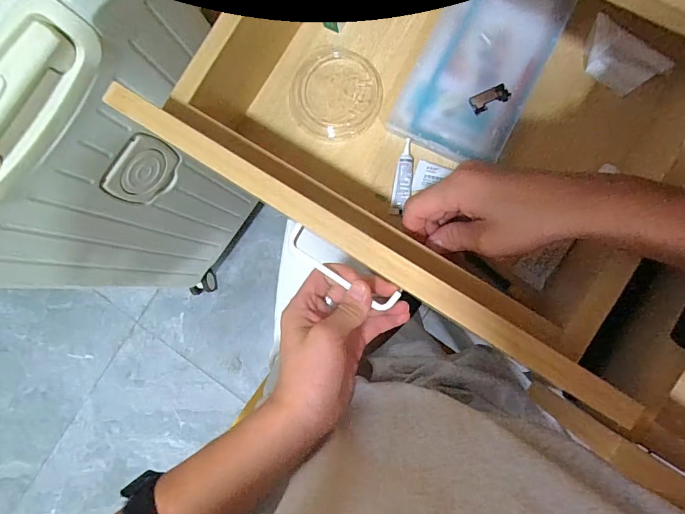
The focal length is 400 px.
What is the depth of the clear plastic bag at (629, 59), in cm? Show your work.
Opposite edges: (596, 15), (672, 68)
Actual size ≈ 8.2 cm
Size in pixels = sqrt((672 - 596)^2 + (68 - 15)^2) = 93 px
Distance = focal length * actual size / size in pixels = 400 * 8.2 / 93 = 35.3 cm
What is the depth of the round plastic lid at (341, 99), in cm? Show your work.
Opposite edges: (335, 46), (335, 141)
Actual size ≈ 9.2 cm
Size in pixels = 141 - 46 = 95 px
Distance = focal length * actual size / size in pixels = 400 * 9.2 / 95 = 38.7 cm
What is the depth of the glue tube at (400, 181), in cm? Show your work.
Opposite edges: (408, 138), (398, 215)
Actual size ≈ 7.2 cm
Size in pixels = sqrt((408 - 398)^2 + (215 - 138)^2) = 78 px
Distance = focal length * actual size / size in pixels = 400 * 7.2 / 78 = 36.9 cm
